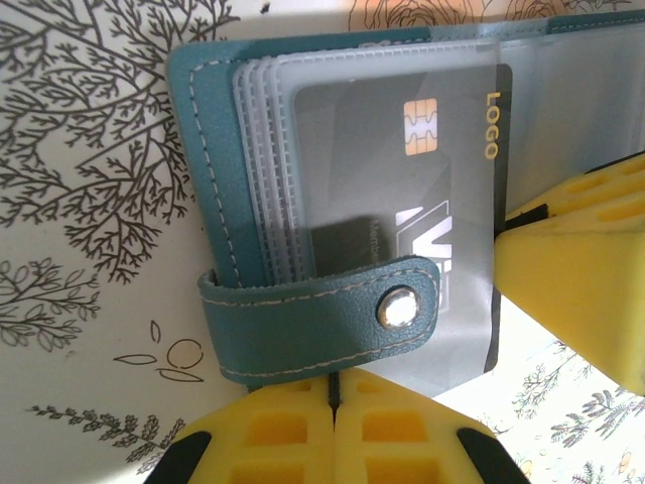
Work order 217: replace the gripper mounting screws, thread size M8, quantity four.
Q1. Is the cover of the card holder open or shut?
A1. The cover is open, with a card showing in a clear sleeve.

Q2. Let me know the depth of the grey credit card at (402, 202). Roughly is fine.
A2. About 9 cm

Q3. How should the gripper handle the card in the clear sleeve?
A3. Hold it gently by its edges and avoid bending it or scratching the chip.

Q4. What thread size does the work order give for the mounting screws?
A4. M8

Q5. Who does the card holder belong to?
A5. The photo can't show who owns it.

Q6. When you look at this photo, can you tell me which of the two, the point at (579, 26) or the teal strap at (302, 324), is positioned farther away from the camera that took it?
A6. The point at (579, 26)

